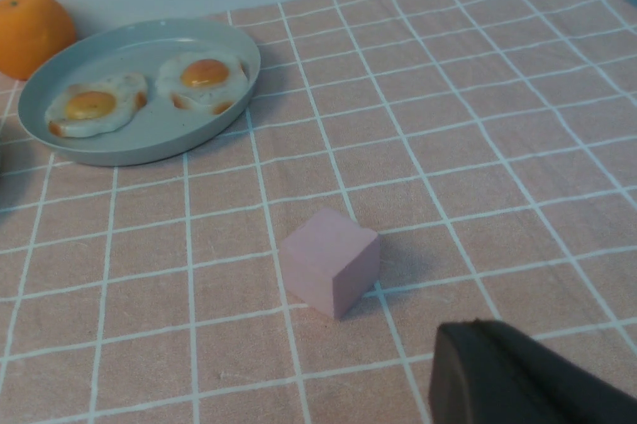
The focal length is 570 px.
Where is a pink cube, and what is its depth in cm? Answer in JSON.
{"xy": [328, 259], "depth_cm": 25.8}
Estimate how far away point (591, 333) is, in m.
0.25
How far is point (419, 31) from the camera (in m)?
0.46
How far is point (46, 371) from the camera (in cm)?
28.1
